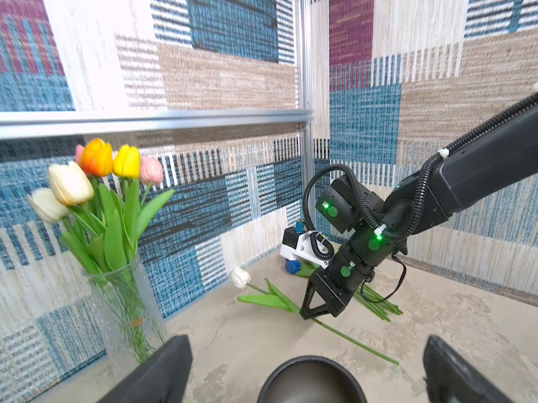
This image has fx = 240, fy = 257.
- If the gripper visits the vase and then comes home, is the homeward part of the trip rightward as seen from the wrist camera?
- Yes
- If this photo were flipped horizontally, which side would the vase be on, right or left?
- Right
